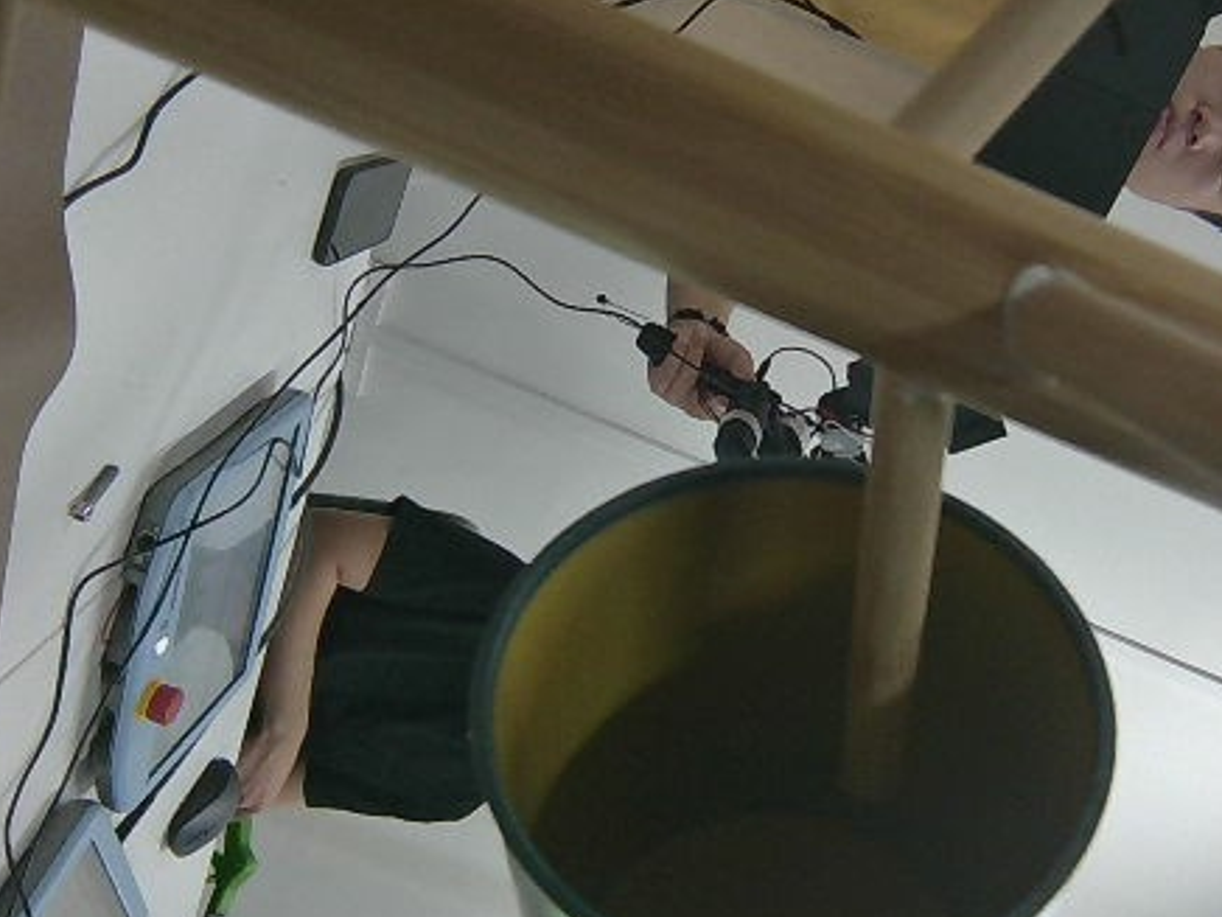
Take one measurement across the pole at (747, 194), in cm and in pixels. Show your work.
Physical span ≈ 2.1 cm
Edges: (710, 277), (794, 94)
Apparent span = √((794 - 710)² + (277 - 94)²) = 201 px
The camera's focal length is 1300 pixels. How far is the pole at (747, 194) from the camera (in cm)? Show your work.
Depth = focal length × physical span / apparent span = 1300 × 2.1 / 201 = 13.6 cm
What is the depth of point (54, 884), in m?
0.913
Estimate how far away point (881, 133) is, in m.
0.139
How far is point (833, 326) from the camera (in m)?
0.141
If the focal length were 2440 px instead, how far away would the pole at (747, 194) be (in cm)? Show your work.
Depth = focal length × physical span / apparent span = 2440 × 2.1 / 201 = 25.5 cm
